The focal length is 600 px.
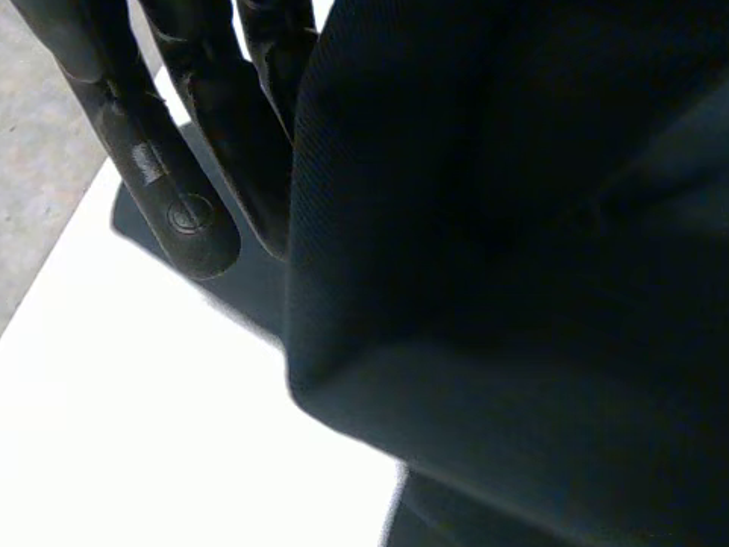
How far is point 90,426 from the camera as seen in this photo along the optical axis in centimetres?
41.5

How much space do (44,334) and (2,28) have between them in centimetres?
29.0

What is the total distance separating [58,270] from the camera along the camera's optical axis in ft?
1.825

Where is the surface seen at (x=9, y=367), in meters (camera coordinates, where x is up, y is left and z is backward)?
(-0.082, 0.311, -0.516)

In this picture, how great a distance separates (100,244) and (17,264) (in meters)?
0.123

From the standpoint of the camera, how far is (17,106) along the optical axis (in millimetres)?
562

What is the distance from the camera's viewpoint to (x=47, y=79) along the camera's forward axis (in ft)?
1.882

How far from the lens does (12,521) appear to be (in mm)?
411

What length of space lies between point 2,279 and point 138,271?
207 millimetres

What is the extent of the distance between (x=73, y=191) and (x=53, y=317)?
15.7 centimetres

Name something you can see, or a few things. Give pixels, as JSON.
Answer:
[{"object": "shorts", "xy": [555, 278]}]

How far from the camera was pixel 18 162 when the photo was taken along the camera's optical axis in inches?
22.49

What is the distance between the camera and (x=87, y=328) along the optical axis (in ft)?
1.558

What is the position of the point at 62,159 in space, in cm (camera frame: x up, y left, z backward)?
(11.5, 30.6, -59.5)

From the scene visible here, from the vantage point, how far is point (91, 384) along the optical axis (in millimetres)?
436
